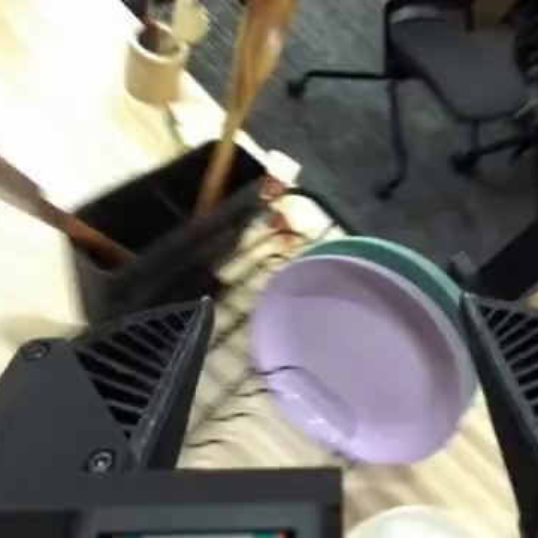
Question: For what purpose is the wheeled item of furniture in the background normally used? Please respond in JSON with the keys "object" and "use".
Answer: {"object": "office chair", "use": "sitting at a desk or table"}

Question: 26 cm wide hole, the plate at column 356, row 359 pass or not
Answer: Yes

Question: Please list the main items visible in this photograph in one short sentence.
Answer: The photograph shows two plates in a wire rack, a black container holding wooden utensils, a small pot, an office chair and parts of a gripper.

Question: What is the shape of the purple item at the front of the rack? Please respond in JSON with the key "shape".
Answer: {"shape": "round"}

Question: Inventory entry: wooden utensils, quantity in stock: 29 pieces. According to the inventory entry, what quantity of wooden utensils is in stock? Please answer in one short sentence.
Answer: The inventory entry records 29 pieces in stock.

